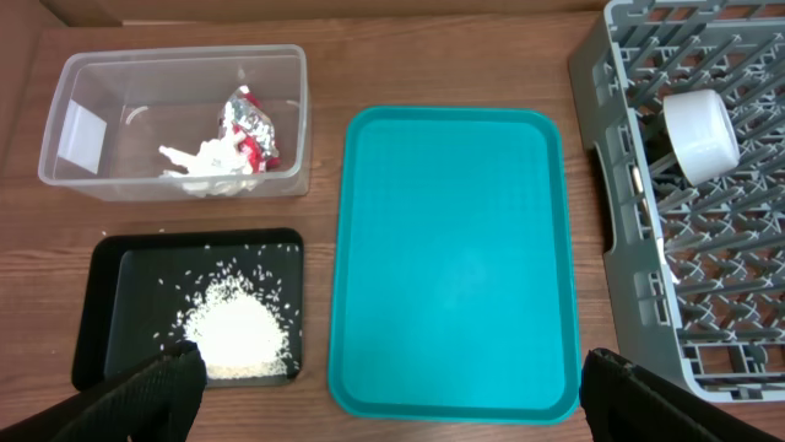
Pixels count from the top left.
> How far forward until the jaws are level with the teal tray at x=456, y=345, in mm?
About 309 millimeters.
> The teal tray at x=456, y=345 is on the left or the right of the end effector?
Should be right.
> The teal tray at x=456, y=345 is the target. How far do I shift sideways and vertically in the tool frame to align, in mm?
Go 79 millimeters right and 285 millimeters down.
